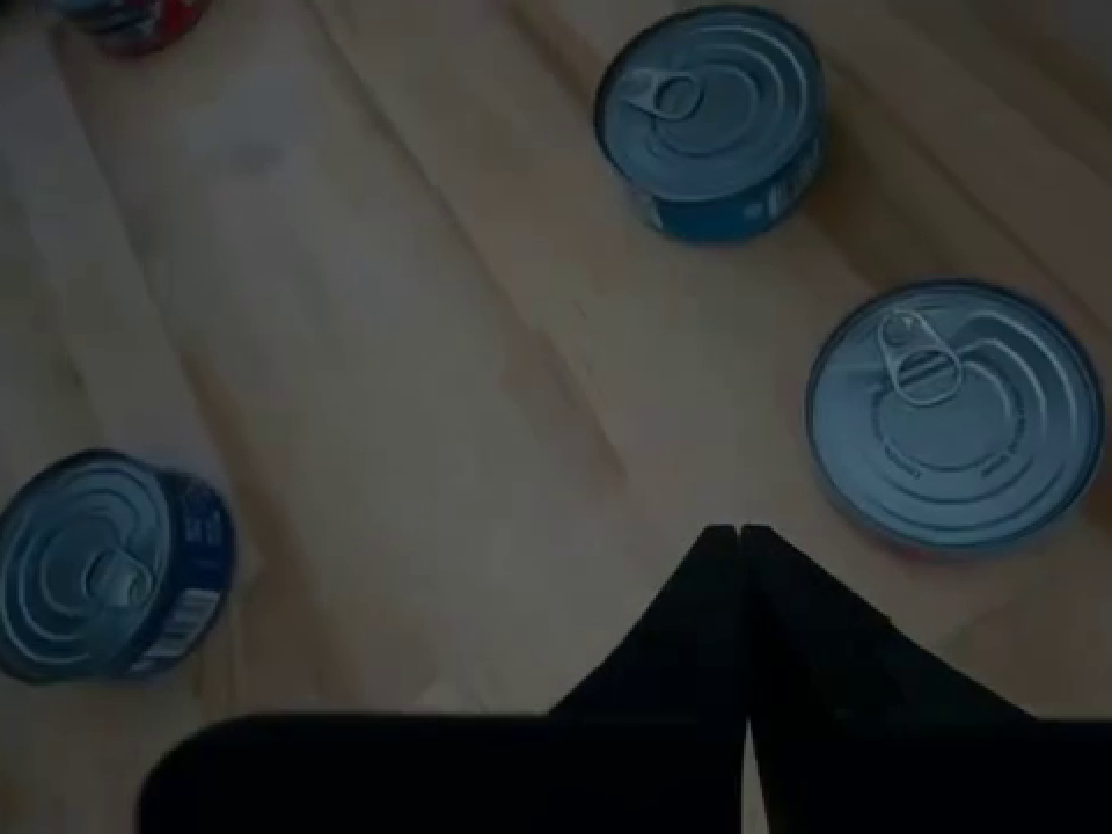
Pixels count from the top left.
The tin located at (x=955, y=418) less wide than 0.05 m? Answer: No.
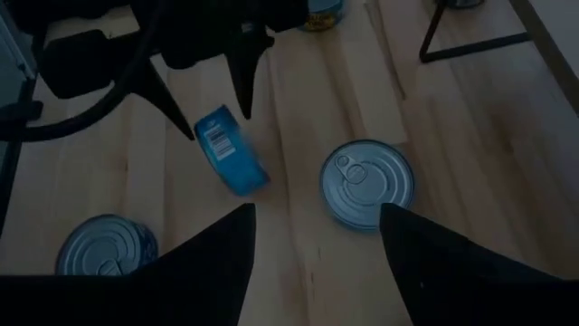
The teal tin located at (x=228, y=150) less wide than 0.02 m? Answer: No.
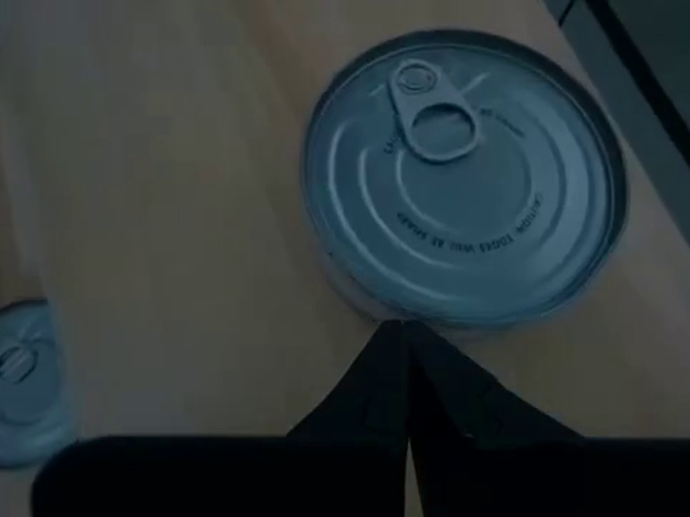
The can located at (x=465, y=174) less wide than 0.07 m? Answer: No.
